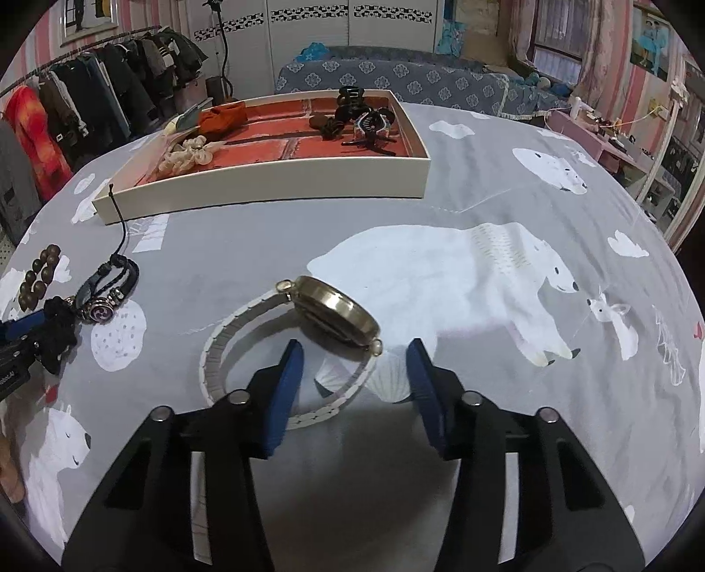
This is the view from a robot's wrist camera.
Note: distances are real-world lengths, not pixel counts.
What distance separates point (430, 90) from point (466, 408)?
Answer:
About 159.8 cm.
Now find how far point (361, 386) is from point (150, 321).
Answer:
About 13.4 cm.
Are the camera and point (430, 90) less than 200 cm apart? Yes or no?
Answer:
Yes.
Please give distance of point (584, 275) from point (259, 68).
Answer:
About 366.1 cm.
Please verify whether the lens is less than 7 cm from point (150, 321). Yes or no?
Answer:
No.
